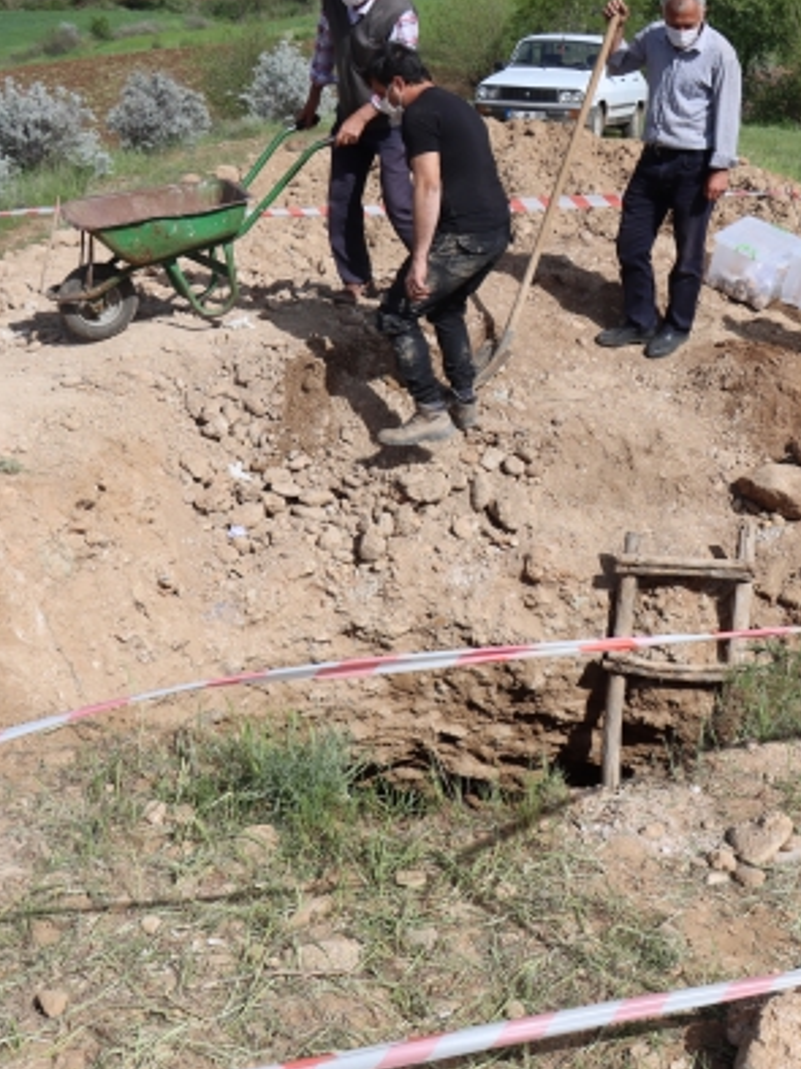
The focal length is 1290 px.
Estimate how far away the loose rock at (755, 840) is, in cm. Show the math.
Edge pixels: (728, 845), (792, 820)
Actual span ~ 20.9 cm
Span in the image = sqrt((792 - 728)**2 + (845 - 820)**2) = 69 px
Distance = focal length * actual span / span in the image = 1290 * 20.9 / 69 = 390.7 cm
